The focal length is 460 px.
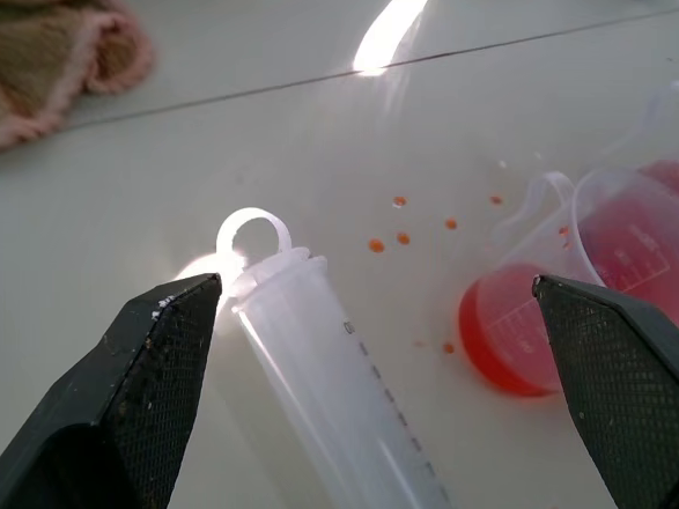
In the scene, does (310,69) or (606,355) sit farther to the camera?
(310,69)

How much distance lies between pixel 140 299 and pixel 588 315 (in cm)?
8.0

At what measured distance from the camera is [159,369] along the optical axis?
6.8 centimetres

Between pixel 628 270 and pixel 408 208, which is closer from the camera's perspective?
pixel 628 270

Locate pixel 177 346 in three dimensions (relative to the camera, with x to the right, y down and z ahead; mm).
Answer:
(-27, 16, 76)

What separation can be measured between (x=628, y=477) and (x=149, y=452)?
0.07 m

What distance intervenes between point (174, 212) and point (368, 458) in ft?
0.46

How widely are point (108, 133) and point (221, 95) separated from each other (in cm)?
6.7

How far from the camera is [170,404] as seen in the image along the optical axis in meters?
0.07

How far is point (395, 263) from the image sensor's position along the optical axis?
0.783 feet

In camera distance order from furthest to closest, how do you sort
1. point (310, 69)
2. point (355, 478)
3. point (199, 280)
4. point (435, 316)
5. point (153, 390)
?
point (310, 69), point (435, 316), point (355, 478), point (199, 280), point (153, 390)

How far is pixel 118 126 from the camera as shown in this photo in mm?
233

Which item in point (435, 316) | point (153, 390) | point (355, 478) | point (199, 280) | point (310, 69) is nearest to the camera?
point (153, 390)

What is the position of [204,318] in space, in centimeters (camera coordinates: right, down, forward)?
(-2.7, 1.3, 9.2)

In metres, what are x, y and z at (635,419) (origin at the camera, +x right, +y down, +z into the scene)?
(0.045, 0.025, 0.069)

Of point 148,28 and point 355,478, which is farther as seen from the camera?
point 148,28

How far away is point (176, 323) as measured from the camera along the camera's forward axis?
2.98 inches

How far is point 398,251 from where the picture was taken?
0.798ft

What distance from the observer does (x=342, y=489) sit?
0.17 m

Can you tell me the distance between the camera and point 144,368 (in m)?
0.06

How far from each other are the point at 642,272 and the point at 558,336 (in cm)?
12.3

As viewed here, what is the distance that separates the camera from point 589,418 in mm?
81

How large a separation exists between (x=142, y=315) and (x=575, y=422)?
8.0 centimetres
